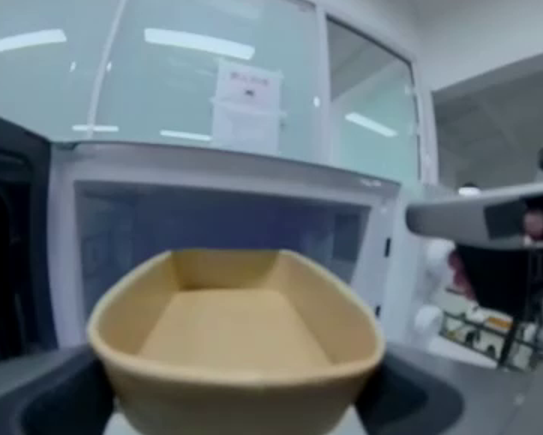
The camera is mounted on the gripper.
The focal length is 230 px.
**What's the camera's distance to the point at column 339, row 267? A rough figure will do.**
About 0.27 meters

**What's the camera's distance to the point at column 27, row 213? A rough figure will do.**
About 0.09 meters

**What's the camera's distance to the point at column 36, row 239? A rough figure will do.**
About 0.10 meters

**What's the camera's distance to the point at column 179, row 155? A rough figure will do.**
About 0.16 meters

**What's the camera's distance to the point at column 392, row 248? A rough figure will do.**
About 0.24 meters

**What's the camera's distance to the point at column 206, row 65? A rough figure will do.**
About 0.90 meters

